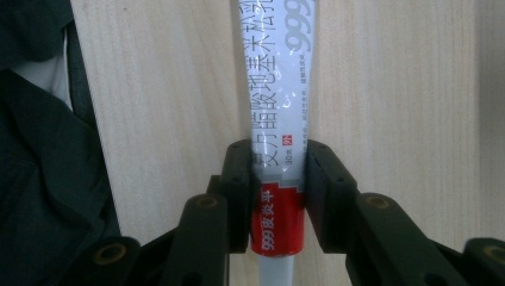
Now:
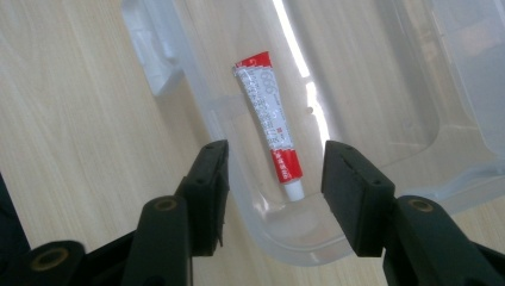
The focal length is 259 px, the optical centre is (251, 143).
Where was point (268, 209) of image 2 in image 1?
out of view
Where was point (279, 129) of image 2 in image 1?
moved
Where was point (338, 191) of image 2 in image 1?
on the gripper
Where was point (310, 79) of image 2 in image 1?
out of view
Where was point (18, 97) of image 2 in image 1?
[184, 55]
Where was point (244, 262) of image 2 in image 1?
out of view
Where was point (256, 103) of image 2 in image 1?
moved
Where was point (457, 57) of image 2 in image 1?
out of view
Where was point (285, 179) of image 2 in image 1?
moved
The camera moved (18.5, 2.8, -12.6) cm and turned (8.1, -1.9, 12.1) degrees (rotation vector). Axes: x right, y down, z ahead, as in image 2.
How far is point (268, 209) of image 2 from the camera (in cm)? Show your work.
In image 1: out of view, so can't triangulate
Estimated depth ≈ 24.2 cm
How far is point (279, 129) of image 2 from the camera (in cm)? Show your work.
In image 1: it moved, so can't triangulate
Estimated depth ≈ 22.3 cm
